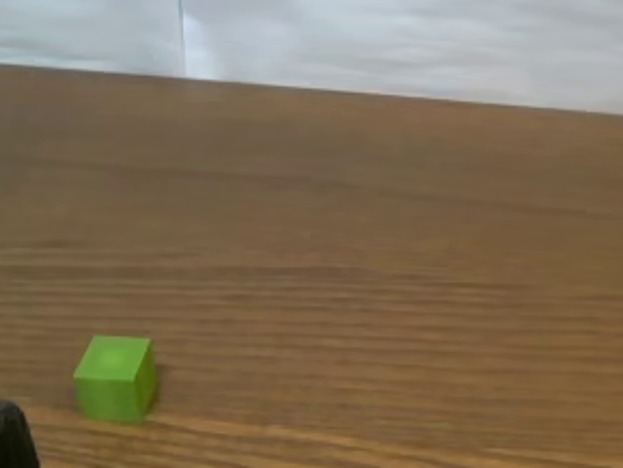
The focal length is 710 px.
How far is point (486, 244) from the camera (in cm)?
45.1
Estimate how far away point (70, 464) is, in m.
0.29
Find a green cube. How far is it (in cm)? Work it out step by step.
Location: (113, 376)
Edge pixels: (115, 337), (115, 419)
Span in pixels = 419 - 337 = 82 px
Physical span ≈ 3.6 cm
Distance = focal length * physical span / span in pixels = 710 * 3.6 / 82 = 31.2 cm
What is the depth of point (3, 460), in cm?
9.1
